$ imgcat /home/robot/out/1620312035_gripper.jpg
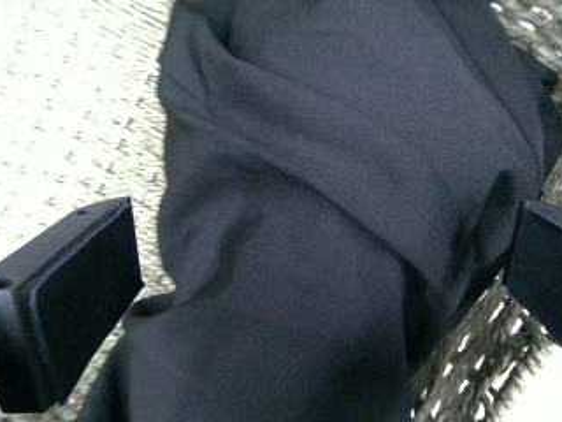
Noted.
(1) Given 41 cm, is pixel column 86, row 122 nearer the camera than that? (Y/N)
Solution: Y
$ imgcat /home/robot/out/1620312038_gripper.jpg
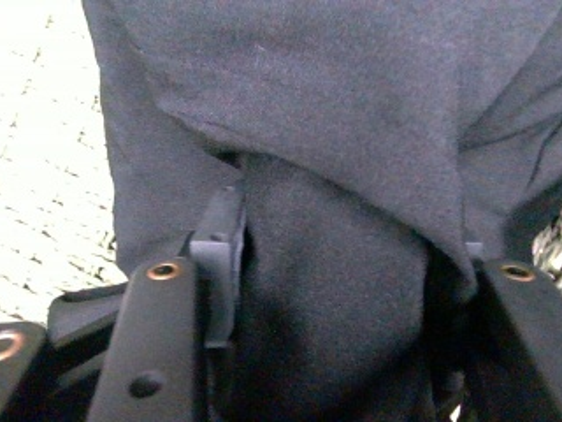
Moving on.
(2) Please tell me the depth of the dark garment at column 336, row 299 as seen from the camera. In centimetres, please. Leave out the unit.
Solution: 7.7
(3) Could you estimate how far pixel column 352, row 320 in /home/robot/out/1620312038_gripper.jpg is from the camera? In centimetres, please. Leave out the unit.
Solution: 7.7
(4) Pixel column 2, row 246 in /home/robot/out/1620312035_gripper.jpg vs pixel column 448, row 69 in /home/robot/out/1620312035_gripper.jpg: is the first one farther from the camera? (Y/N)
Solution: Y
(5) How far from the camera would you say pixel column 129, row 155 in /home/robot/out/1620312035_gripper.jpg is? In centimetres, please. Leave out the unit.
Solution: 20.1
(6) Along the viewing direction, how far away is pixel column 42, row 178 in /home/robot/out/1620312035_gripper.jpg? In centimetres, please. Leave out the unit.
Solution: 21.0
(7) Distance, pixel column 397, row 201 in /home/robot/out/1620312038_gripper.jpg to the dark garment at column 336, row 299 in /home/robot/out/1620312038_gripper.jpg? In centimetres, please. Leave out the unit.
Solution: 2.3
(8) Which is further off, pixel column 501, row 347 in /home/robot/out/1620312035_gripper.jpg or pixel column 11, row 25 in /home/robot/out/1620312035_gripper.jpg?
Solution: pixel column 11, row 25 in /home/robot/out/1620312035_gripper.jpg
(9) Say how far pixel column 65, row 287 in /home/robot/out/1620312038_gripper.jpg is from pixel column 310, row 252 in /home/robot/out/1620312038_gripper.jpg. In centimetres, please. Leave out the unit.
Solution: 12.4
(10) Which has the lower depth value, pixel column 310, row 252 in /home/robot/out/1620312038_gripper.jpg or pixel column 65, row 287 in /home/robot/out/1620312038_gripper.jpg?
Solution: pixel column 310, row 252 in /home/robot/out/1620312038_gripper.jpg
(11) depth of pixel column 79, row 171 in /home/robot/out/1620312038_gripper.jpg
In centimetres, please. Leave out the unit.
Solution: 14.7
